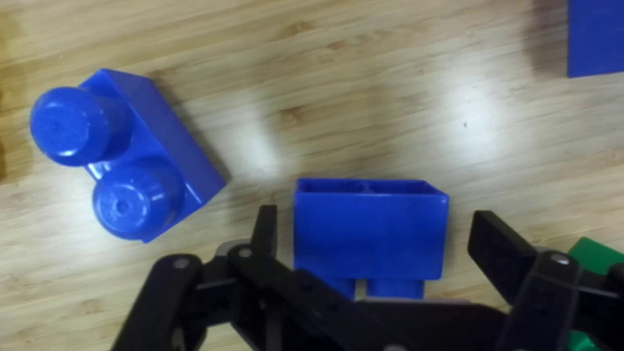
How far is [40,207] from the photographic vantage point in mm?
180

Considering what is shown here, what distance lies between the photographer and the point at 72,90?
11.6 cm

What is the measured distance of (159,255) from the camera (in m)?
0.185

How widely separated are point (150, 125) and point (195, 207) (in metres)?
0.036

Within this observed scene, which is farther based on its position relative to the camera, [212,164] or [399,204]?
[212,164]

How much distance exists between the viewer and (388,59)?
165mm

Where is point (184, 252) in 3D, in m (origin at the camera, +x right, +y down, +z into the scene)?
(-0.066, 0.039, 0.184)

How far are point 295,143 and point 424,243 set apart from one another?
0.245ft

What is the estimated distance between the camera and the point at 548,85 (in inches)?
6.58

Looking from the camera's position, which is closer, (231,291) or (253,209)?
(231,291)

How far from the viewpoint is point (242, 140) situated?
173 mm

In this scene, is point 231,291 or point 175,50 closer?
point 231,291

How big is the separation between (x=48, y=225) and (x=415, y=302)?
0.183m

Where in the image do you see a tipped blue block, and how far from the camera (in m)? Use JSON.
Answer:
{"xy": [370, 234], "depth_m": 0.146}

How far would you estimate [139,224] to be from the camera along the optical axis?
120 mm

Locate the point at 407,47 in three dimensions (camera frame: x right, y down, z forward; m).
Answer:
(0.043, -0.060, 0.164)

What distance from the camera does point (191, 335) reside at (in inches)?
4.17

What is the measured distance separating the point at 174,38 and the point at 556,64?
0.580 ft
